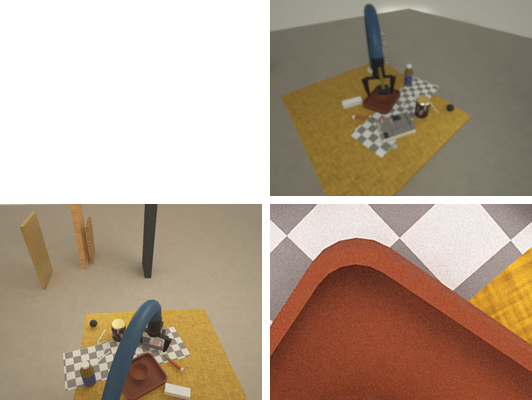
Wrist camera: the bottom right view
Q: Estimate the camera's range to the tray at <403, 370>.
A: Approx. 21.2cm.
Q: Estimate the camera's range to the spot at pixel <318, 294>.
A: Approx. 19.5cm.
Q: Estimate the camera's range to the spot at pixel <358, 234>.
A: Approx. 19.0cm.
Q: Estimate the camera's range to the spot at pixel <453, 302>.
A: Approx. 17.9cm.
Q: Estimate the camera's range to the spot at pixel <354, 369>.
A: Approx. 21.0cm.
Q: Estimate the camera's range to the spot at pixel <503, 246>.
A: Approx. 19.7cm.
